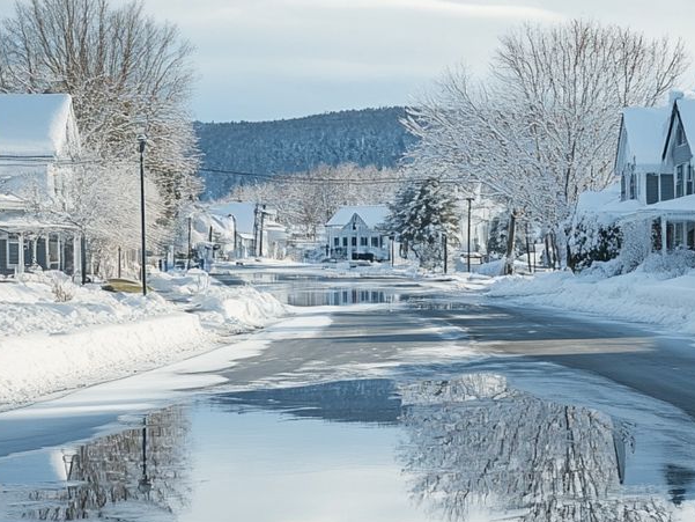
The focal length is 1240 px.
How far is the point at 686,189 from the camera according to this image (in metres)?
60.6

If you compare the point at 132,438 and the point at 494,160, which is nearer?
the point at 132,438

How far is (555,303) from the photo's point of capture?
51928 mm

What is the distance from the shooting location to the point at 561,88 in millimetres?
68377

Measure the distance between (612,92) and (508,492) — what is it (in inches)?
2432

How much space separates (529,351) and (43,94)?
47.8 metres

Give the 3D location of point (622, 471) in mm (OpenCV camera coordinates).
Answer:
(2491, 1907, 11083)

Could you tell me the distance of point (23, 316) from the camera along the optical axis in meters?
28.1

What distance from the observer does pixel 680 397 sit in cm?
1691

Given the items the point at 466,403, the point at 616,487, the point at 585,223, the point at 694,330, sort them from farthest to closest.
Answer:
the point at 585,223 → the point at 694,330 → the point at 466,403 → the point at 616,487

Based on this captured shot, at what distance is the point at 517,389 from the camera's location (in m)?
18.1

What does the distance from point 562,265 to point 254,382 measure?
5166 cm

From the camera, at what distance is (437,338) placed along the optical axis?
29.7m

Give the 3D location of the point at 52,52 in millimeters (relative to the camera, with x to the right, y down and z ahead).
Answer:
(-17610, -12484, 75261)

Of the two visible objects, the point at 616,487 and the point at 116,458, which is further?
the point at 116,458

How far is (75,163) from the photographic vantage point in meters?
61.6

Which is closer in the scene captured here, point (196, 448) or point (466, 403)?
point (196, 448)

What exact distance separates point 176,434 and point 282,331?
766 inches

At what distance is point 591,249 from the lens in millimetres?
61055

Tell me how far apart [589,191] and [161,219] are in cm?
2570

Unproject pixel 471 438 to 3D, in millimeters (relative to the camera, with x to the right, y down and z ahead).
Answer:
(1339, 1912, 13332)

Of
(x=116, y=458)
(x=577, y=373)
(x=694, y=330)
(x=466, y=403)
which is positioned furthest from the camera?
(x=694, y=330)

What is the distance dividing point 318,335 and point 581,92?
4127 cm
